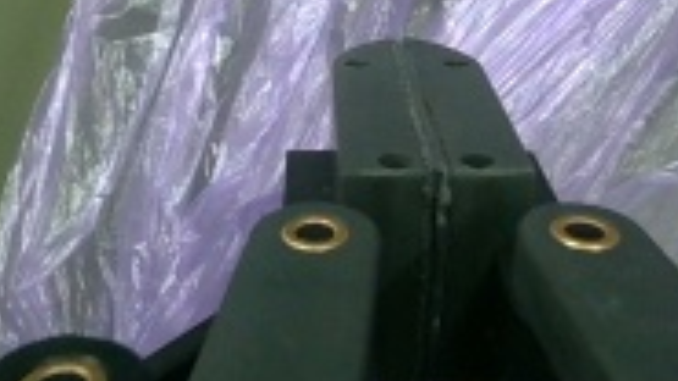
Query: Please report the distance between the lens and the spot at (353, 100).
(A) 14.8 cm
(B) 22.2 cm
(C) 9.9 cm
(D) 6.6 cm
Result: (C)
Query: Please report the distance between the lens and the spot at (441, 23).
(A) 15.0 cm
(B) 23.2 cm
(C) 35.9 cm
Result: (A)
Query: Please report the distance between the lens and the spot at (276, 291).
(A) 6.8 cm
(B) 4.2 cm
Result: (A)
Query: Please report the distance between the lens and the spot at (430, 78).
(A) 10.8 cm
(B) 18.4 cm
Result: (A)
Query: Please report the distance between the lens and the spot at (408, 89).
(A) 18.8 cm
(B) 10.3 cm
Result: (B)
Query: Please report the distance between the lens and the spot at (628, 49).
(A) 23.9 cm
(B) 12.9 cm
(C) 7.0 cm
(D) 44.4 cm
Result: (B)
